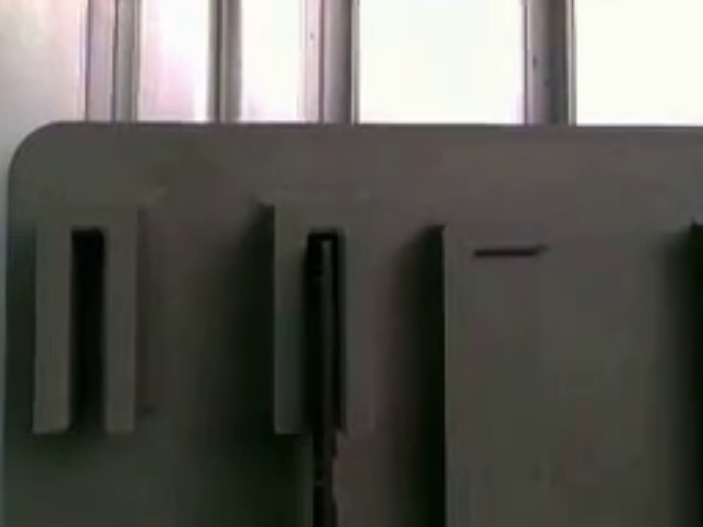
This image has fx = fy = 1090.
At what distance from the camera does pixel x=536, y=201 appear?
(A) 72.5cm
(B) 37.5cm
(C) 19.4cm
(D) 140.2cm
C
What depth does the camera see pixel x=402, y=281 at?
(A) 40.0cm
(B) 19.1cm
B
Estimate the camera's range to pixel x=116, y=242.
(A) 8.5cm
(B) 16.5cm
B
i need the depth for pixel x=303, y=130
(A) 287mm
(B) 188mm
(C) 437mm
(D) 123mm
B
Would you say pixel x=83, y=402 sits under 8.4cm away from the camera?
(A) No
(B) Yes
A
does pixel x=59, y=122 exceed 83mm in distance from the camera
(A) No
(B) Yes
B
